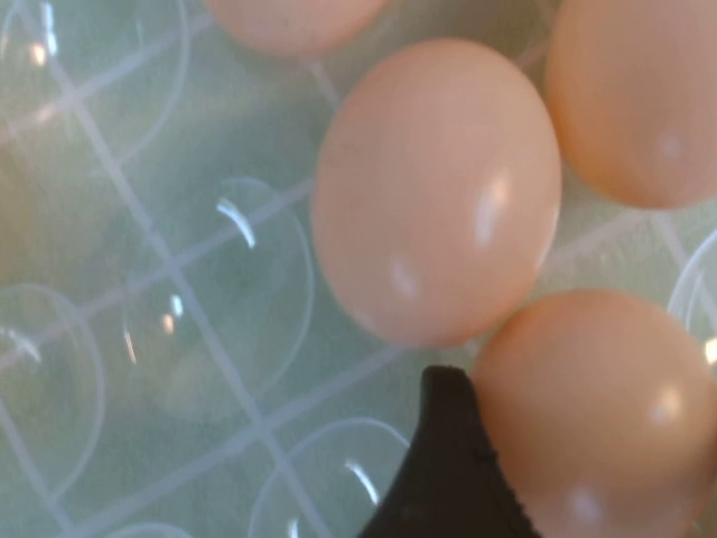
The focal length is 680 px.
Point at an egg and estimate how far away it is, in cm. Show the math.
Pixel: (437, 198)
Edge pixels: (413, 345), (460, 40)
Apparent size = √((460 − 413)² + (345 − 40)²) = 309 px
Actual size ≈ 5.1 cm
Depth = focal length × actual size ÷ apparent size = 680 × 5.1 ÷ 309 = 11.2 cm
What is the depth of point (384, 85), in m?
0.11
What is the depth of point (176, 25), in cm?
14.6
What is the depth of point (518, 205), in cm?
10.6
